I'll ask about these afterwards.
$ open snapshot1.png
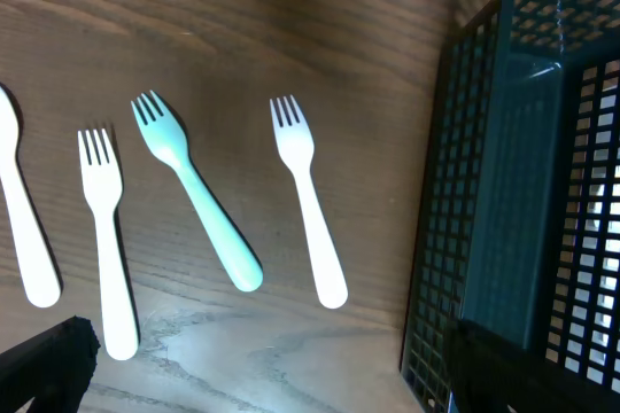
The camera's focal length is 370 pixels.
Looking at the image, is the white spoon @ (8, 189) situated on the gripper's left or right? left
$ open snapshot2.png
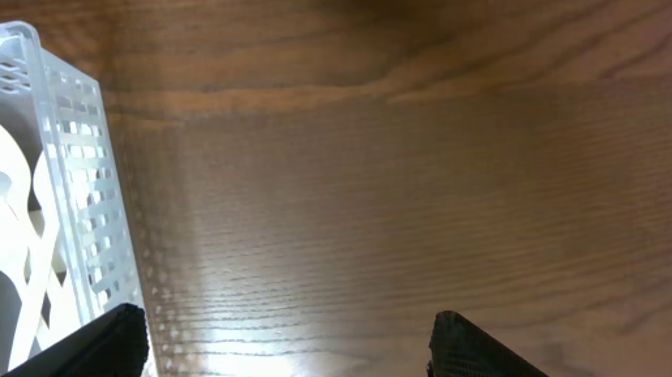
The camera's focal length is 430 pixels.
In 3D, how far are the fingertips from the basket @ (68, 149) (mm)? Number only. 171
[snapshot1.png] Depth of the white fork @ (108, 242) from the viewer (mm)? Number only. 262
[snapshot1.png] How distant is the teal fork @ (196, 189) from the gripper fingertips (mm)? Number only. 184
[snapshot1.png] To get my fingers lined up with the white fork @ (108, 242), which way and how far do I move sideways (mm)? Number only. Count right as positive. -110
